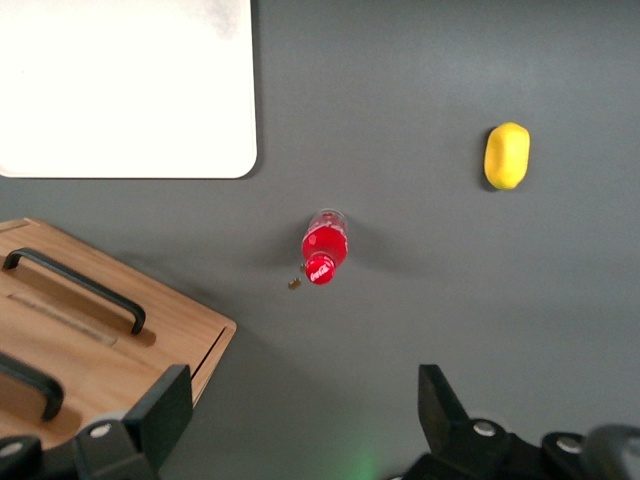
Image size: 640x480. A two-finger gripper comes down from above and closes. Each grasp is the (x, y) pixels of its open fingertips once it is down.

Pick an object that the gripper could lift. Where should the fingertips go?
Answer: [[471, 157], [536, 156]]

